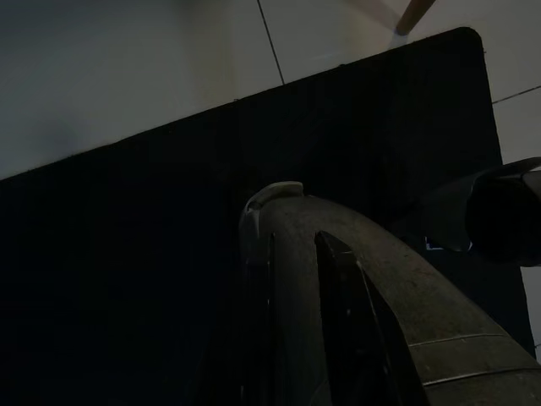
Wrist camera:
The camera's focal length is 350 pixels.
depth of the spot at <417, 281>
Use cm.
12.4 cm.

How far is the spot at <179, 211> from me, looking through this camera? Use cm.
52.5 cm.

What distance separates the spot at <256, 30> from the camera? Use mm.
522 mm.

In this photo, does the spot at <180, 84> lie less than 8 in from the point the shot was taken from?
No.

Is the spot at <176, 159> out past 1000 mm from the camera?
No.

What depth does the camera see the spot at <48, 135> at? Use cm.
48.7 cm.

